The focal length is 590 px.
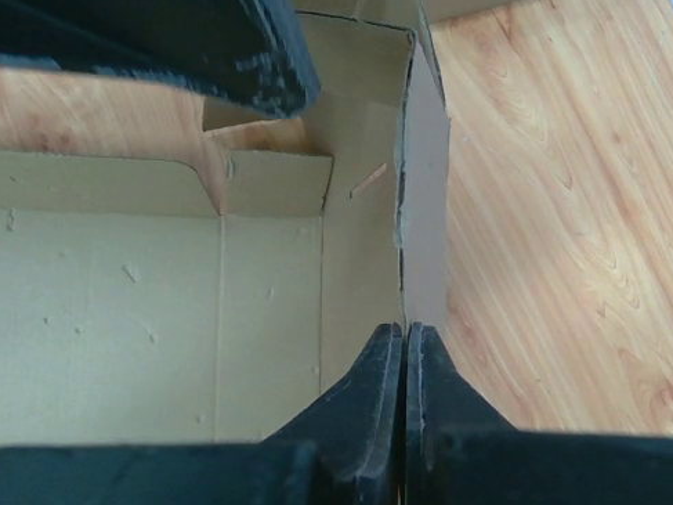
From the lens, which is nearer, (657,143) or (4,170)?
(4,170)

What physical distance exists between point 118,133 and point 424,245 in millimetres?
263

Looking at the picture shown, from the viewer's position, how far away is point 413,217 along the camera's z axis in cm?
14.7

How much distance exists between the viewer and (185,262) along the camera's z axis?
0.36 m

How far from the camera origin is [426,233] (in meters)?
0.16

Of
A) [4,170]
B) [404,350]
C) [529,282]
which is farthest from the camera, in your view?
[529,282]

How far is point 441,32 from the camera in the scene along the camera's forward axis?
39.5 cm

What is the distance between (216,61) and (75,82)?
0.941 ft

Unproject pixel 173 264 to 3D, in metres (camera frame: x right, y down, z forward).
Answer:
(-0.093, 0.007, 0.355)

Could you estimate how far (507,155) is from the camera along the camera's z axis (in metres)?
0.39

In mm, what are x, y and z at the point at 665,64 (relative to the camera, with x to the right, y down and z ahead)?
(242, -139, 415)

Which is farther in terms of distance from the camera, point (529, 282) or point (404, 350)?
point (529, 282)

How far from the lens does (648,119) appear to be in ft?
1.34

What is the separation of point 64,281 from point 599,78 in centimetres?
37.0

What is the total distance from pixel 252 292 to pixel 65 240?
0.11m

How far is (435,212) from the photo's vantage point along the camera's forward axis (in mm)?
166

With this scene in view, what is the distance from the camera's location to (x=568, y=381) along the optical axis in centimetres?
37.4

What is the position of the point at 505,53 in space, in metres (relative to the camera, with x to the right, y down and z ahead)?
(0.116, -0.136, 0.399)

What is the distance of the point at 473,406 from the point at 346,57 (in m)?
0.11

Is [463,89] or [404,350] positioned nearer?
[404,350]

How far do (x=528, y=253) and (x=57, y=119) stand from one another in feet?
0.97

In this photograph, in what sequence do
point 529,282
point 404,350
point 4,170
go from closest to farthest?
point 404,350 < point 4,170 < point 529,282

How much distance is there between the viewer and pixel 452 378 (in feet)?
0.34
